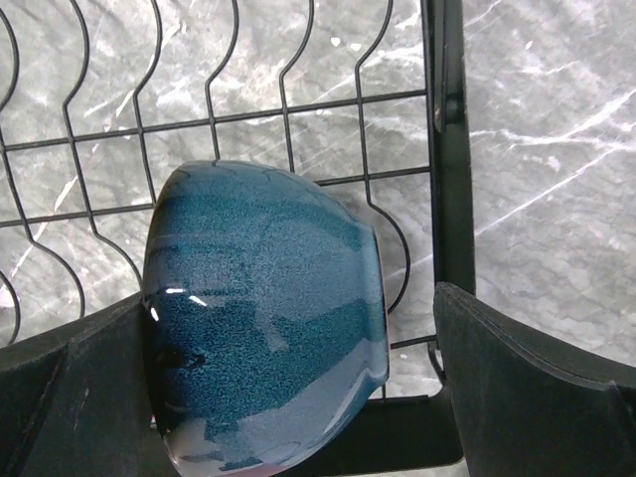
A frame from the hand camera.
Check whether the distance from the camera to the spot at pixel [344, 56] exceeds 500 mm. no
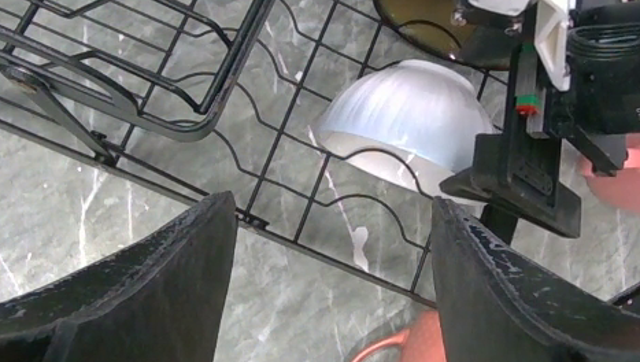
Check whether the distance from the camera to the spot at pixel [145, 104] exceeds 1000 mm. no
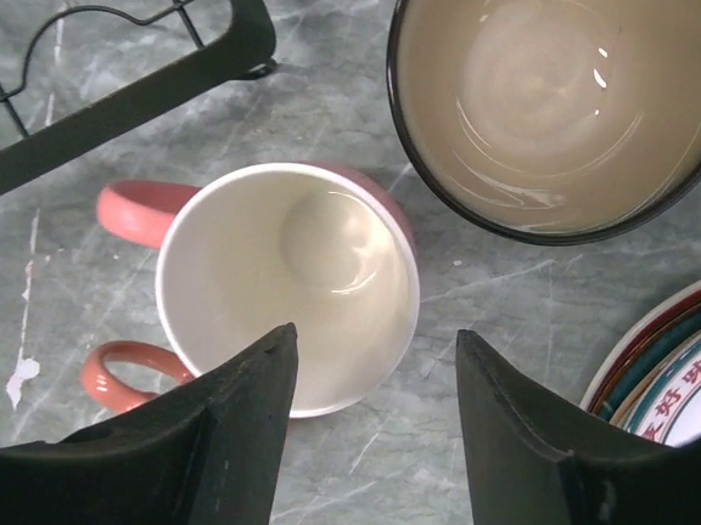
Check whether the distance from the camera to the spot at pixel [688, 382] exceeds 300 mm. no
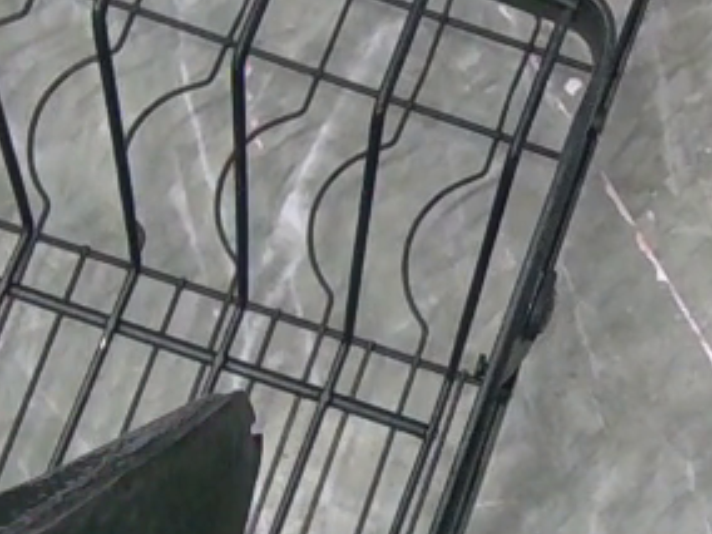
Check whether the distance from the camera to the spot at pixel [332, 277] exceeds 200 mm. yes
